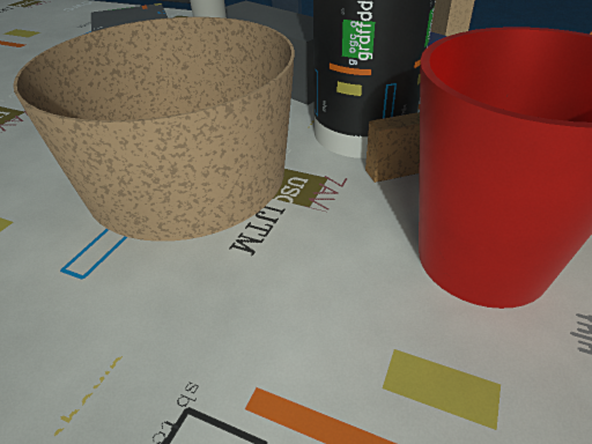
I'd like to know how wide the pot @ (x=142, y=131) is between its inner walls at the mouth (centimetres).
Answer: 13.1
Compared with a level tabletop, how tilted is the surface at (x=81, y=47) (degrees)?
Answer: 85
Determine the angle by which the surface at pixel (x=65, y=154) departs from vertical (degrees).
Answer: 7
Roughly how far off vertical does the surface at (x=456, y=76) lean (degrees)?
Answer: 8
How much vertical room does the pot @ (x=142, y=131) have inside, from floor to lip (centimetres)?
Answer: 6.3
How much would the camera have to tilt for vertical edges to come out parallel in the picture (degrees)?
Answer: 41
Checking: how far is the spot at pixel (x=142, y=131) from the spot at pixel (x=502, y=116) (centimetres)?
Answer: 12.9
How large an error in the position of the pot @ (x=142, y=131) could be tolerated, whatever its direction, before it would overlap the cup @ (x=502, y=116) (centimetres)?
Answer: 6.4
